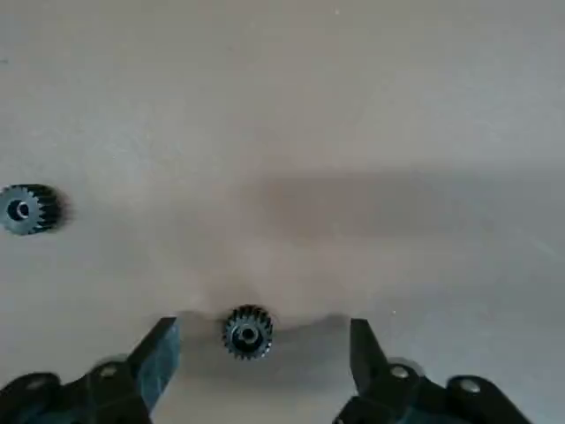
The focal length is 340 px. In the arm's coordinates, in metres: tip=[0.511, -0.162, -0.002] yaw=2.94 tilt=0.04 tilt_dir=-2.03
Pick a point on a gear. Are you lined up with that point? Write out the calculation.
Gear: at (248, 327)
Spot straight below the gripper: (265, 328)
Offset right in the picture ≈ -0.008 m
Offset up in the picture ≈ 0.003 m
Picture right, in the arm's axes = (cos(yaw), sin(yaw)) = (cos(2.94), sin(2.94)) = (-0.980, 0.200)
Picture up, in the arm's axes = (-sin(yaw), cos(yaw)) = (-0.200, -0.980)
Move = offset right · picture right + offset up · picture up = -0.008 · (-0.980, 0.200) + 0.003 · (-0.200, -0.980) = (0.007, -0.005) m
Goal = tip + move = (0.511, -0.162) + (0.007, -0.005) = (0.518, -0.167) m
Length of the move = √(0.007² + (-0.005)²) = 0.009 m
Lined up (within 0.02 m)? 0.009 < 0.02, so yes
